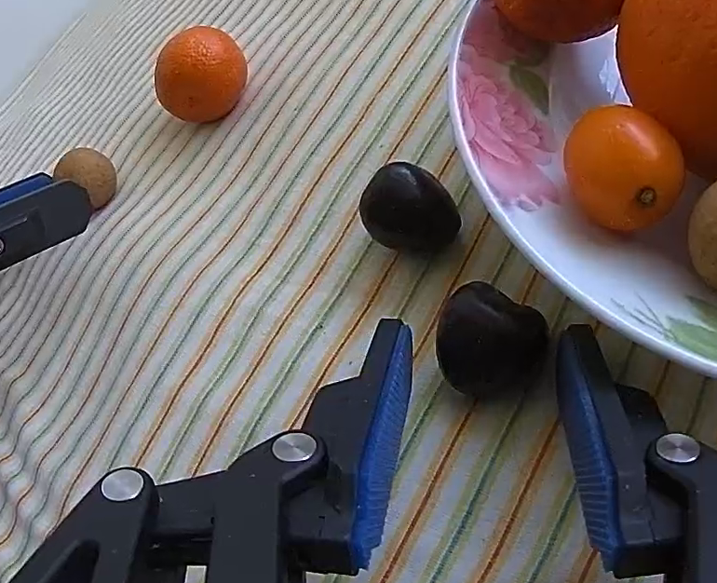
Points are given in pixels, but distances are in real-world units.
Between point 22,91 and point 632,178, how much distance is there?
365 millimetres

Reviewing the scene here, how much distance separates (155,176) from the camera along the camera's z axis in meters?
0.208

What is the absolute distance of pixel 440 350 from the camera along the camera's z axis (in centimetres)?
12.0

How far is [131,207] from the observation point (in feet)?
0.666

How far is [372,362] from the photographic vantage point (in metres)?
0.108

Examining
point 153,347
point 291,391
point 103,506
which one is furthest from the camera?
point 153,347

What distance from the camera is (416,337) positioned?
13.7cm

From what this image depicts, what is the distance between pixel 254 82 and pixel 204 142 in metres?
0.031

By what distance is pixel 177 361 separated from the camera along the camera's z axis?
15.9 cm

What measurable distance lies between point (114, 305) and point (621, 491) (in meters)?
0.161

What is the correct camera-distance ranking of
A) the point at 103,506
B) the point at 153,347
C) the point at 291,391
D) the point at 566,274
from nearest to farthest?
the point at 103,506 → the point at 566,274 → the point at 291,391 → the point at 153,347

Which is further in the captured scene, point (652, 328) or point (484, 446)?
point (484, 446)

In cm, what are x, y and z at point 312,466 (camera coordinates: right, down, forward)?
(-0.7, 2.6, 8.2)

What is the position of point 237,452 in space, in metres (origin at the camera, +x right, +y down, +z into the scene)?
(-0.031, 0.040, 0.138)

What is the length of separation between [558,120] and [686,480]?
9.3 centimetres

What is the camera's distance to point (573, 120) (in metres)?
0.130

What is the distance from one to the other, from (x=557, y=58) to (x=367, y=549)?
12.7 cm

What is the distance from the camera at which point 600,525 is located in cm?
7.3

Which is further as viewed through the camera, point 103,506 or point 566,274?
point 566,274

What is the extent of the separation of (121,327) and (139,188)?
0.060m

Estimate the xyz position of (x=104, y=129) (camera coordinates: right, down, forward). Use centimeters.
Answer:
(-11.9, -6.7, 23.8)

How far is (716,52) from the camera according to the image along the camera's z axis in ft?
0.271

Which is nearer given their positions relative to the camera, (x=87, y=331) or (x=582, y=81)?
(x=582, y=81)
